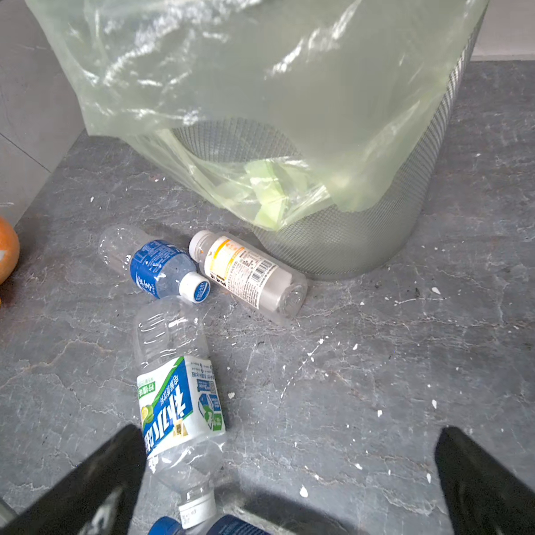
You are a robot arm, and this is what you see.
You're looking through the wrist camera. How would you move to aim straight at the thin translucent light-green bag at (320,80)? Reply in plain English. 0.5 in to the right and 3.7 in up, then it's aligned.
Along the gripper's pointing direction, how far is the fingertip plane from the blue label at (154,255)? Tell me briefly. 10.3 in along the approach axis.
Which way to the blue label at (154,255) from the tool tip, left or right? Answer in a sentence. That's left.
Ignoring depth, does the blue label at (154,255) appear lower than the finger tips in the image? No.
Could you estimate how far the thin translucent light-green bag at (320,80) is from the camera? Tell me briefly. Looks like 4.3 in.
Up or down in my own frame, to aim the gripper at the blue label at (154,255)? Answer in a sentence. To aim directly at the blue label at (154,255), the end effector must shift, in its own frame, down.
